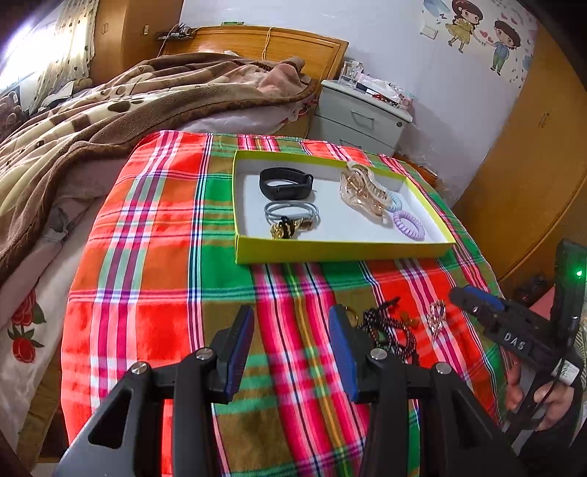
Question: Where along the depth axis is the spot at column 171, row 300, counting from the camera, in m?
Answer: ~0.152 m.

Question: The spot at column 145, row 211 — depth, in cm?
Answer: ~19.9 cm.

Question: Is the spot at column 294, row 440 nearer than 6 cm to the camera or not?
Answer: No.

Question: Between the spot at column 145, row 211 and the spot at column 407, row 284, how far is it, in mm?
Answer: ~292 mm.

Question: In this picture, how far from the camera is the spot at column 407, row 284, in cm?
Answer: ~22.2 cm.

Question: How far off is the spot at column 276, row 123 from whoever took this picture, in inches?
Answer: ~26.1 in.

